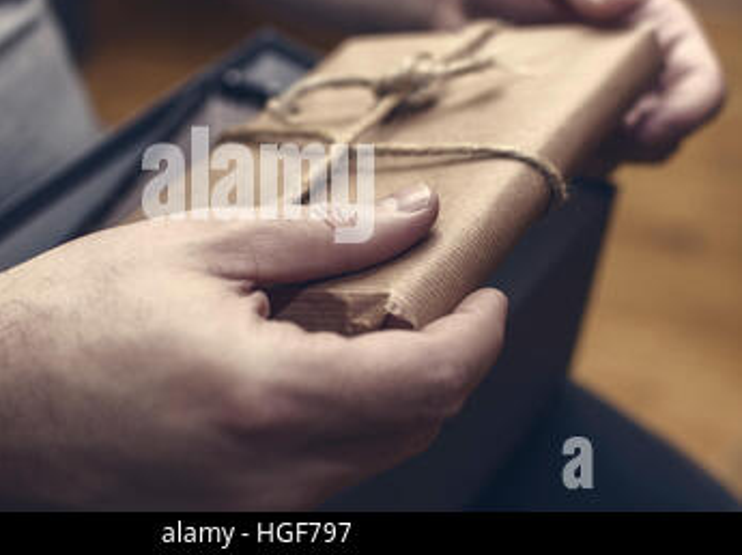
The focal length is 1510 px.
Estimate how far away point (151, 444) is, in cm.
38.3
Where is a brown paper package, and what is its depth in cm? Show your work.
Position in the image: (474, 194)
Edge pixels: (289, 319), (646, 31)
Apparent span = sqrt((646 - 289)^2 + (319 - 31)^2) = 459 px
Actual span: about 14.5 cm
Distance from the camera = focal length * actual span / apparent span = 1510 * 14.5 / 459 = 47.7 cm
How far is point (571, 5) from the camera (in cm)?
57.4
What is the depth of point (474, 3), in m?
0.624
